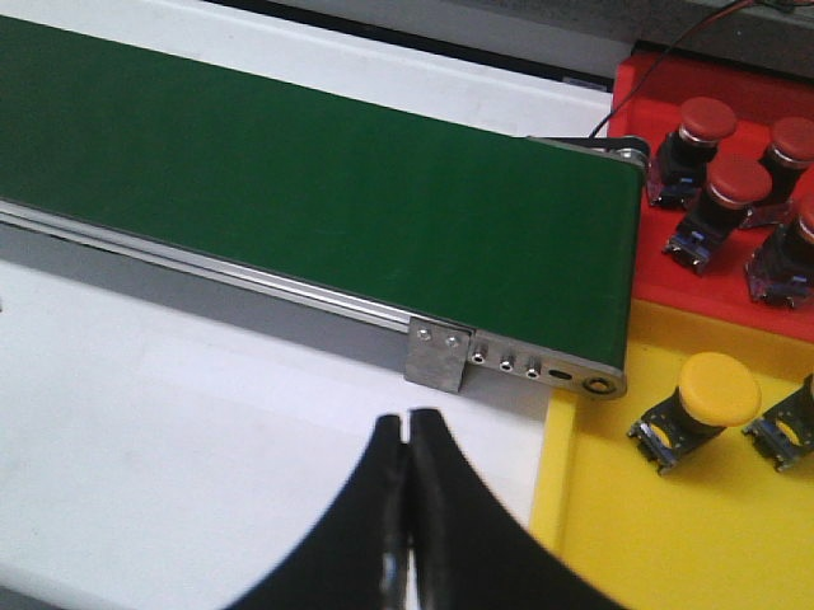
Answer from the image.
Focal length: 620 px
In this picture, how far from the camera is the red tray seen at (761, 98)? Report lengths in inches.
20.0 in
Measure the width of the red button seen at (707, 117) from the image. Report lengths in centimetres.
3.4 cm
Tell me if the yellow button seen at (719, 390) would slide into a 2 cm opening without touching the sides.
no
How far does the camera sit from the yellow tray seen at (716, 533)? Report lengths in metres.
0.335 m
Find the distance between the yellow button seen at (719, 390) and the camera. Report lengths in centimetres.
29.8 cm
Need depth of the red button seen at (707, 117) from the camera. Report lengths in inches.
16.2 in
